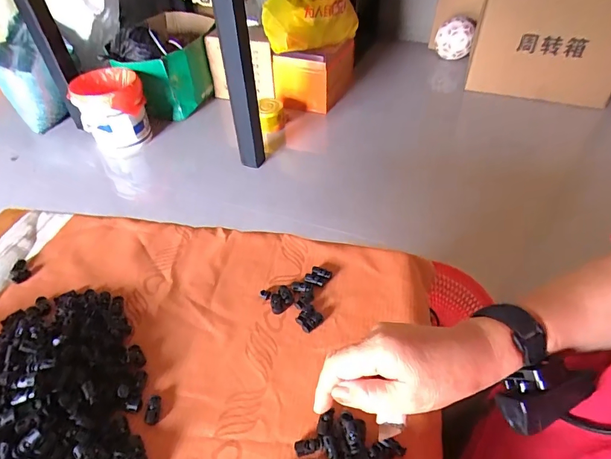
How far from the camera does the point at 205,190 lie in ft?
6.556

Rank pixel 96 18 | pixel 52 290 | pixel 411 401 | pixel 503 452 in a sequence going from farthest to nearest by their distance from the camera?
pixel 96 18
pixel 52 290
pixel 503 452
pixel 411 401

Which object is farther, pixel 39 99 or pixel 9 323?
pixel 39 99

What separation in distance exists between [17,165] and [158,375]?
5.907 ft

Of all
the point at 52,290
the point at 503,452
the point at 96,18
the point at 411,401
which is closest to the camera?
the point at 411,401

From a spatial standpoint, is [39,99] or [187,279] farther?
[39,99]

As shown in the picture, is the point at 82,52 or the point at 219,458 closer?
the point at 219,458

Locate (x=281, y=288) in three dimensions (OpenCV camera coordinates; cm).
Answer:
(-3.0, 7.7, 51.2)

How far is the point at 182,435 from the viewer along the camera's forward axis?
0.396 meters

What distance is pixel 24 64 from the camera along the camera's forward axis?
1671 mm

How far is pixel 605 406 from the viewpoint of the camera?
0.291 metres

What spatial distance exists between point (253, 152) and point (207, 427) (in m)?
1.274

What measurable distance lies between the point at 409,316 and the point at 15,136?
1998mm

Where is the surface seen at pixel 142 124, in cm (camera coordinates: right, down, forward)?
(-67.9, -43.7, 164.8)

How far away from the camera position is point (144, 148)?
1.705 metres

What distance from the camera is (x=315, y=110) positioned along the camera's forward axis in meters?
2.050

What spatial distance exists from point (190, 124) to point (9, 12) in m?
0.974

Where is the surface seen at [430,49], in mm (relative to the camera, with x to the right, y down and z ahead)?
(810, -1157, 2557)

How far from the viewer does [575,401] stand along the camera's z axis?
31.0 centimetres

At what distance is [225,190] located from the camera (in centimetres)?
209.1

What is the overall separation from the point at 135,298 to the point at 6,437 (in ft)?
0.633

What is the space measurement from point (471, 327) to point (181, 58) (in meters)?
1.753

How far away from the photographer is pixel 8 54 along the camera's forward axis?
171.7 centimetres
